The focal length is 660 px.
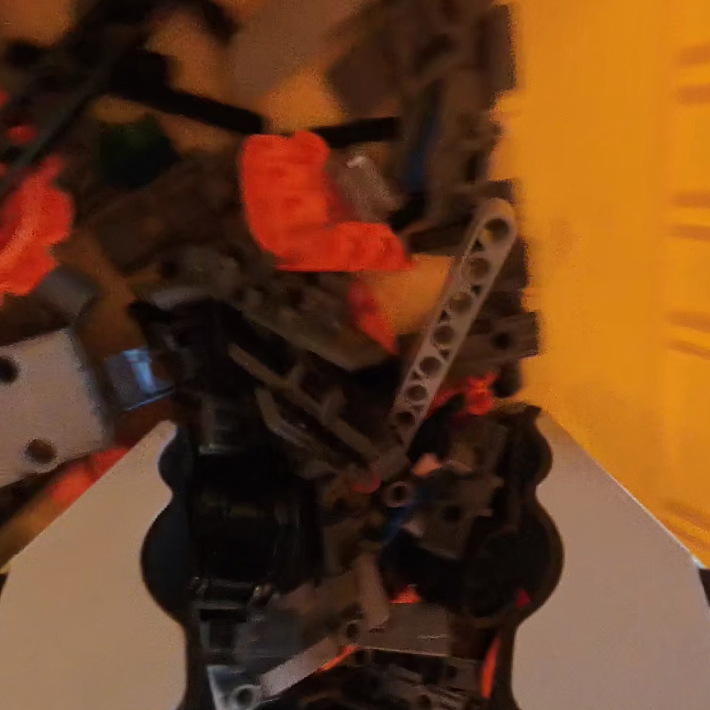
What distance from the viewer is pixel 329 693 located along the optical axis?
17.3cm

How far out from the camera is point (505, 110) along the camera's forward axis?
168mm

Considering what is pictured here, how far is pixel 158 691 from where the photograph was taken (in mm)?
68

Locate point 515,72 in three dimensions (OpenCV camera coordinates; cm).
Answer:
(3.5, -5.8, 15.9)

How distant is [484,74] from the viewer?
0.526ft

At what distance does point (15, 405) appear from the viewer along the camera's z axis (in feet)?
0.418

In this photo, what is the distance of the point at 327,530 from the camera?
0.505 feet

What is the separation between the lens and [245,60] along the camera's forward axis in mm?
143

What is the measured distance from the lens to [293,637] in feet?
0.512

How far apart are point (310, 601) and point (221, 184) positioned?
9.8 cm

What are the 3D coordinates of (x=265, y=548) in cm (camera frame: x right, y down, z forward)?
(-1.9, 4.3, 13.7)

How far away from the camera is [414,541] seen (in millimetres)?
175

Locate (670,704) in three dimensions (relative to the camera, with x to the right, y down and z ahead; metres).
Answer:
(0.034, 0.038, 0.066)
